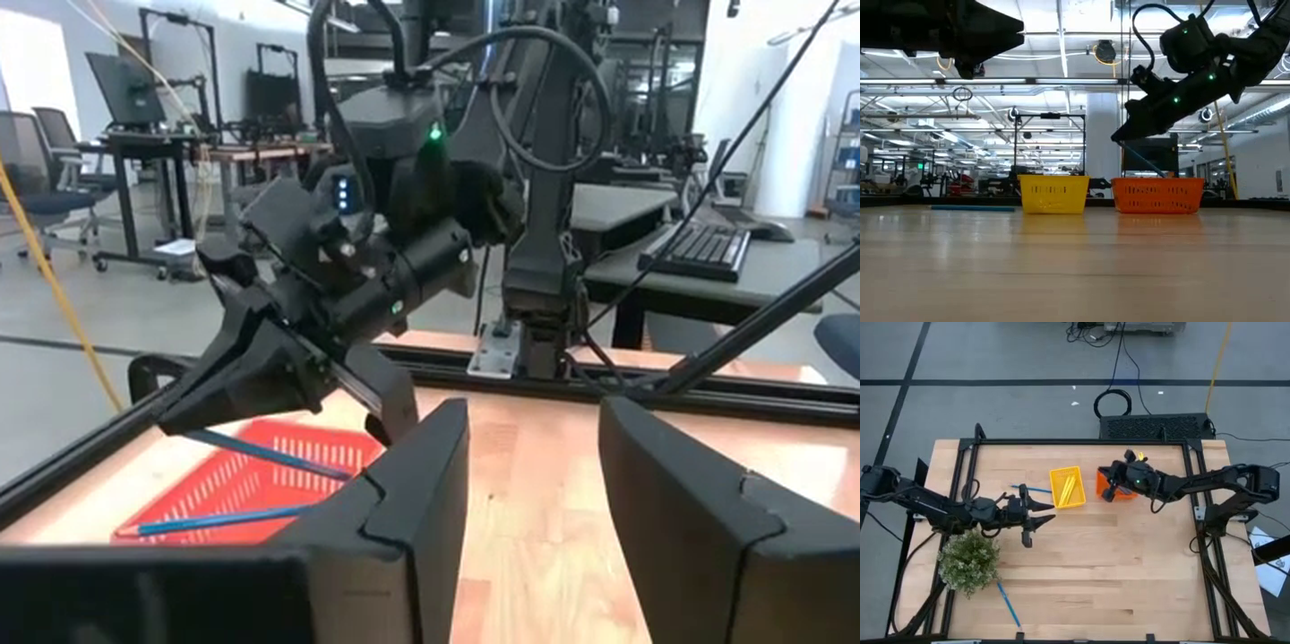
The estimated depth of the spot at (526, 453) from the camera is 53.2 cm.
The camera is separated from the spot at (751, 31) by 400.8 cm.
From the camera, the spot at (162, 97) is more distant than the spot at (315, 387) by 383.1 cm.
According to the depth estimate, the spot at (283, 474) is 47.5 cm from the camera.
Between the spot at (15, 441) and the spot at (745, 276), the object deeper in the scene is the spot at (15, 441).
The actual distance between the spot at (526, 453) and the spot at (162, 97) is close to 442.6 cm.
